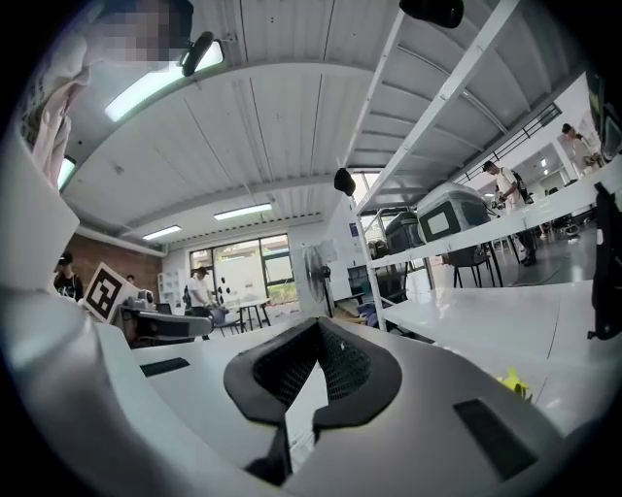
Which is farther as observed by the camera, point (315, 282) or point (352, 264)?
point (352, 264)

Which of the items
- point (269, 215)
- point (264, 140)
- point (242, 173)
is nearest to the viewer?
point (264, 140)

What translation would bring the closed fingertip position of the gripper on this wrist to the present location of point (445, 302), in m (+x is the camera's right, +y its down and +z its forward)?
(0.817, 0.293, 0.601)

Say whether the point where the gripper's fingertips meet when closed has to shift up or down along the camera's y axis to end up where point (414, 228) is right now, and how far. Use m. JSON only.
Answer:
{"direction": "up", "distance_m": 0.164}

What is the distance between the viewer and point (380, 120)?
2.392 feet

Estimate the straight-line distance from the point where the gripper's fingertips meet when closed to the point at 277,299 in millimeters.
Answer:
4391

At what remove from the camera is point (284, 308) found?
145.40 inches

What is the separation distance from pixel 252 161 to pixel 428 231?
2.433 meters

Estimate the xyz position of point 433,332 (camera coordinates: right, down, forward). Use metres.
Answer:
(0.513, 0.372, 0.482)

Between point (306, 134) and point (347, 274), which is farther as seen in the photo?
point (347, 274)

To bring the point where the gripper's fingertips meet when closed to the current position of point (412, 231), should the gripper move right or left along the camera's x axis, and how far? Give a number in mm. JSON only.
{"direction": "right", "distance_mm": 578}

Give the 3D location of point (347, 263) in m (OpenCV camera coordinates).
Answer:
(0.947, 0.494, 4.357)

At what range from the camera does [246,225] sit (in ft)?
13.967

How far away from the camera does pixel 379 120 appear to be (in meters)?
0.728

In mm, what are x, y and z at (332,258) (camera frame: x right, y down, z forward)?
(488, 334, 4227)

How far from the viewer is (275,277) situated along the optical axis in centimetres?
430.8

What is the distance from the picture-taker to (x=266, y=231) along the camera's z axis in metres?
4.474

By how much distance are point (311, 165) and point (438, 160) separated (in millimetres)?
2193

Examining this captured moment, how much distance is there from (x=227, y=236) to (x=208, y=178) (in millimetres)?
2478

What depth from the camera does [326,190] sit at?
329.7 cm

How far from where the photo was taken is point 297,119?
150.1 cm

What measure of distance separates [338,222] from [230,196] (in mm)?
3230

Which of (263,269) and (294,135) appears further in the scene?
(263,269)

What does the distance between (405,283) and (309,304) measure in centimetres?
288.5

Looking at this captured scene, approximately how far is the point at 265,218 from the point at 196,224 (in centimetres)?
197.5

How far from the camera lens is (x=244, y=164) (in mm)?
2007

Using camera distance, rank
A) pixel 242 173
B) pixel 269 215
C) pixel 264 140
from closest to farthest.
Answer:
pixel 264 140 → pixel 242 173 → pixel 269 215
